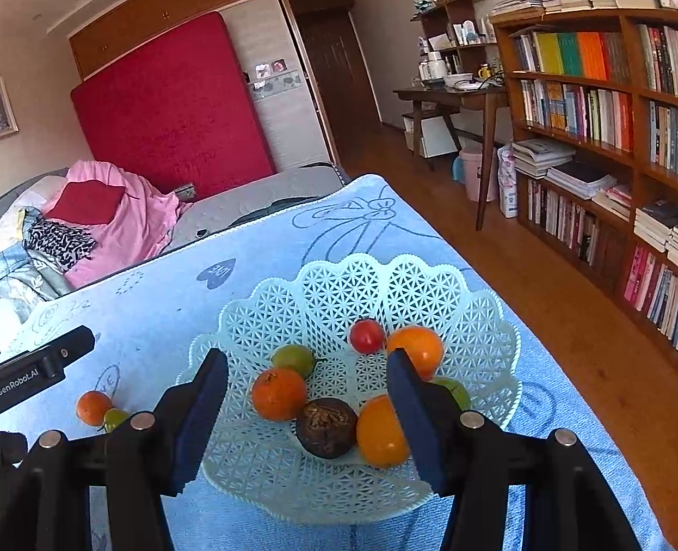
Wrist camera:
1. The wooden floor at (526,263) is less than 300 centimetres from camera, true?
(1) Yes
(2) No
1
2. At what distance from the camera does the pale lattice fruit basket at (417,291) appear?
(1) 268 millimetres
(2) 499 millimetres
1
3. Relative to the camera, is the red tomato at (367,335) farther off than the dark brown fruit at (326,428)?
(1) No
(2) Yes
2
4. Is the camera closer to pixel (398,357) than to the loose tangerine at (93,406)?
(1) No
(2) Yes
2
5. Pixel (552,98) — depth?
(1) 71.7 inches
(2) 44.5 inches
2
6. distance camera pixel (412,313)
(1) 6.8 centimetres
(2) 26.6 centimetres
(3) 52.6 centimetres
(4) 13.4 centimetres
2
